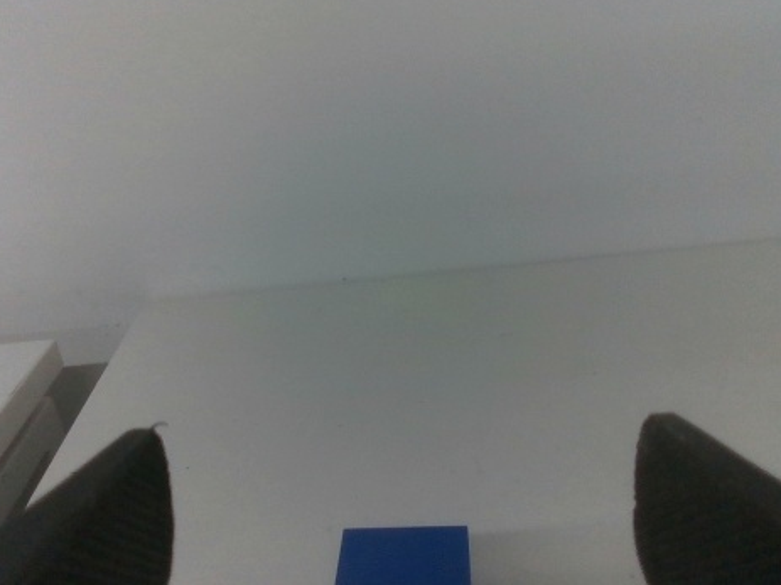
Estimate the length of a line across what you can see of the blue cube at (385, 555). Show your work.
Real span ≈ 4.9 cm
Endpoints: (339, 555), (468, 555)
Apparent span = 468 - 339 = 129 px
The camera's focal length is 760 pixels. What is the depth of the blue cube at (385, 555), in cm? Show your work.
Depth = focal length · real span / apparent span = 760 · 4.9 / 129 = 28.9 cm
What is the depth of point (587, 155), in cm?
60.1
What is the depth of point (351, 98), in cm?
57.9
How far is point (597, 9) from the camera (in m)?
0.55
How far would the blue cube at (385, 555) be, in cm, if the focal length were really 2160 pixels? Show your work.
Depth = focal length · real span / apparent span = 2160 · 4.9 / 129 = 82.0 cm
